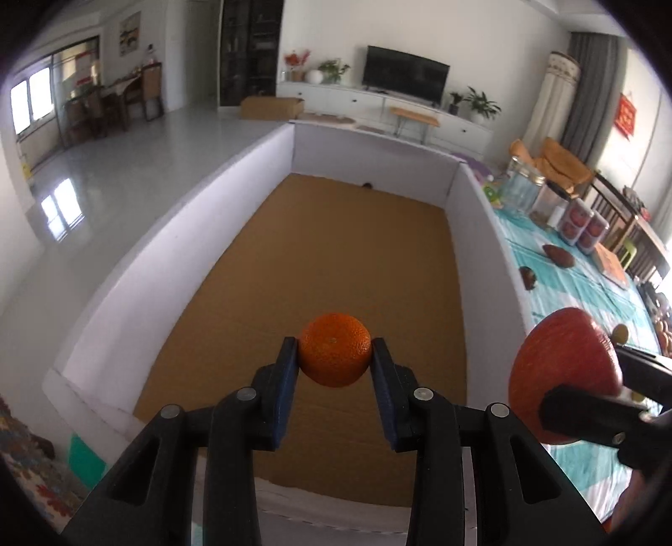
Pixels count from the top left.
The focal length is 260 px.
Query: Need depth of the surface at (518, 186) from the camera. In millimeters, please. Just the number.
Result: 438
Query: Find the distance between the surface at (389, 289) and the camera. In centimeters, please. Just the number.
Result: 28.1
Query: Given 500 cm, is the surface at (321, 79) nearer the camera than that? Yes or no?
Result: Yes.
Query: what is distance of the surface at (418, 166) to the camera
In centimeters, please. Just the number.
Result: 37.9
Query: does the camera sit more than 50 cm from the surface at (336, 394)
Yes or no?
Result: No.
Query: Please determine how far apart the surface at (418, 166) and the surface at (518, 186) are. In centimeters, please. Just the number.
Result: 27.6
